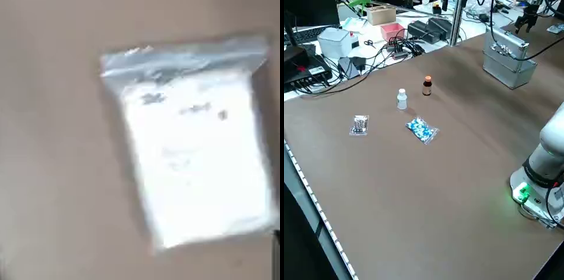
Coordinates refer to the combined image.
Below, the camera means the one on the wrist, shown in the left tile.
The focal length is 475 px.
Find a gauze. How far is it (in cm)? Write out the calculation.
Position in the image: (199, 137)
Edges: (183, 44), (205, 241)
Apparent size = √((205 - 183)² + (241 - 44)²) = 198 px
Actual size ≈ 12.1 cm
Distance = focal length · actual size / apparent size = 475 · 12.1 / 198 = 29.0 cm
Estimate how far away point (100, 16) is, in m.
0.28
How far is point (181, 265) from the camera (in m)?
0.30
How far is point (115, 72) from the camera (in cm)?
28.3
